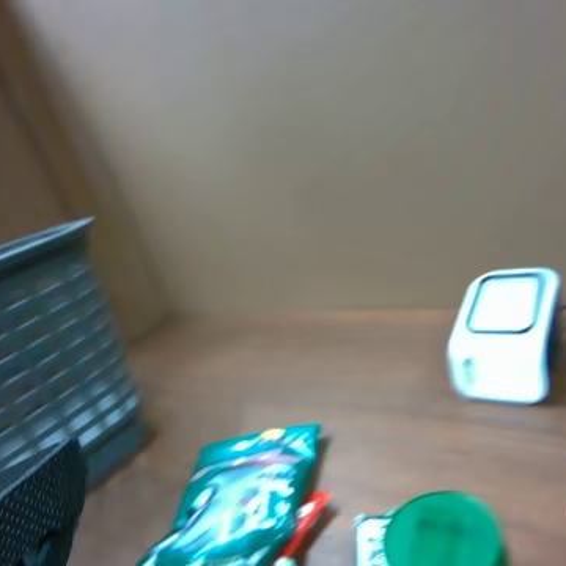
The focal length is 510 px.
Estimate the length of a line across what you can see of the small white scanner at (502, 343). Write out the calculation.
Actual size ≈ 13.7 cm
Edges: (497, 399), (511, 270)
Apparent size = √((511 − 497)² + (399 − 270)²) = 130 px
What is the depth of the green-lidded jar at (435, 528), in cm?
27.8
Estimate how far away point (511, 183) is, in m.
0.59
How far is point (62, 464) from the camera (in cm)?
8.7
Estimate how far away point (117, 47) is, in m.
0.85
